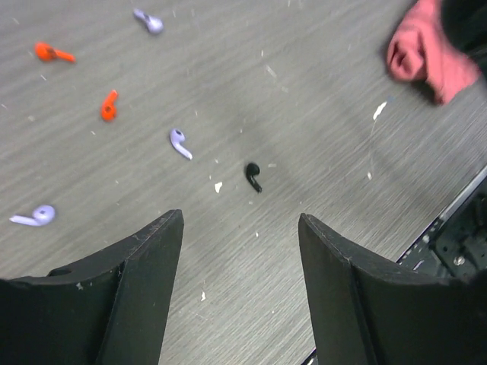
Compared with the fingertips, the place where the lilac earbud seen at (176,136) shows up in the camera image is higher.
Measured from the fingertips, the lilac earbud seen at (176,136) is 0.167 metres away.
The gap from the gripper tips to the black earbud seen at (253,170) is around 0.166 metres.
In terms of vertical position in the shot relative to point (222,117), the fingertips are further down.
